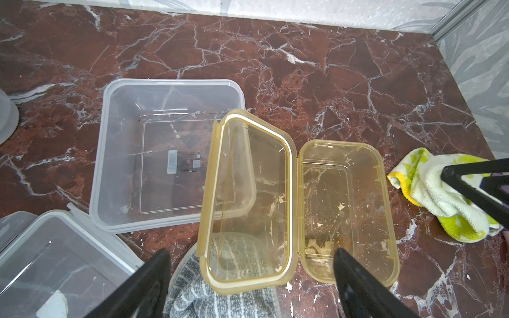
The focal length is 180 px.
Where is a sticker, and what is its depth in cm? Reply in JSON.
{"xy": [172, 153], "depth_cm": 27.9}
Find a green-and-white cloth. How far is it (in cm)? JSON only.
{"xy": [414, 177], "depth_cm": 32.0}
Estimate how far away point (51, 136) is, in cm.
25.6
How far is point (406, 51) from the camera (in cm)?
45.4
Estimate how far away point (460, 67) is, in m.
0.489
